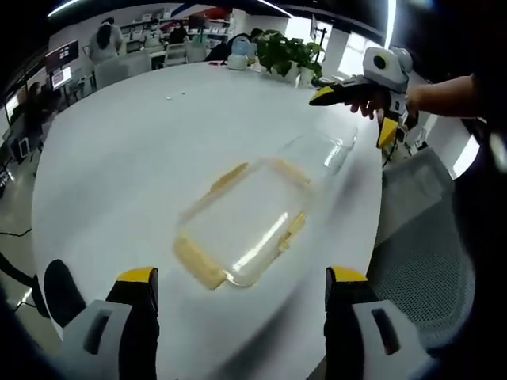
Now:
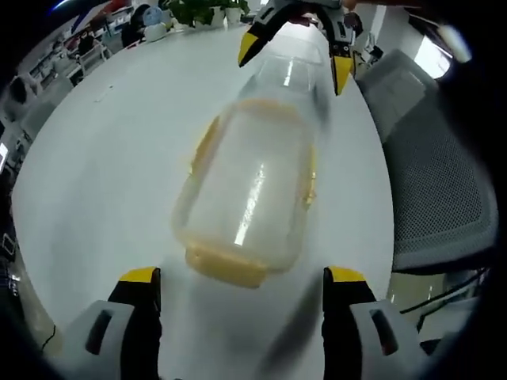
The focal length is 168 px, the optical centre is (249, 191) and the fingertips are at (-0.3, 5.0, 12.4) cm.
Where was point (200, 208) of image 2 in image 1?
[201, 218]
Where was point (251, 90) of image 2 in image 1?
[285, 153]
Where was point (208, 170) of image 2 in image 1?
[220, 197]
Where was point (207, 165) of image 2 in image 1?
[221, 193]
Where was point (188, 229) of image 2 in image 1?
[185, 227]
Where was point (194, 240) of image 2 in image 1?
[187, 234]
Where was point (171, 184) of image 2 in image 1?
[191, 191]
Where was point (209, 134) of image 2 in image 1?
[235, 171]
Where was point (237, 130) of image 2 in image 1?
[255, 180]
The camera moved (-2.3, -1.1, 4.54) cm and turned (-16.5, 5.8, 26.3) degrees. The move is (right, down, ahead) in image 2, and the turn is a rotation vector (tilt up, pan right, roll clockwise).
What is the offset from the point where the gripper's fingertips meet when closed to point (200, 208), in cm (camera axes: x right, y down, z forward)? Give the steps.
Same point in image 1: (201, 218)
Lens distortion: too large to triangulate
Estimated depth ≈ 14.3 cm
Right of the camera ≈ -4.4 cm
Down from the camera ≈ 1.5 cm
Offset = (right, down, depth) - fingertips = (-4.4, 1.5, 14.3) - (-0.3, 5.0, 12.4) = (-4.1, -3.5, 1.9) cm
If I closed now, would that point be between the fingertips? no
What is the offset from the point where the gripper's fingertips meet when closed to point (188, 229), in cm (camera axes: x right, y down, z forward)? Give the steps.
Same point in image 1: (185, 227)
Lens distortion: too large to triangulate
Estimated depth ≈ 13.5 cm
Right of the camera ≈ -5.3 cm
Down from the camera ≈ 3.2 cm
Offset = (right, down, depth) - fingertips = (-5.3, 3.2, 13.5) - (-0.3, 5.0, 12.4) = (-5.0, -1.8, 1.1) cm
If I closed now, would that point be between the fingertips? no
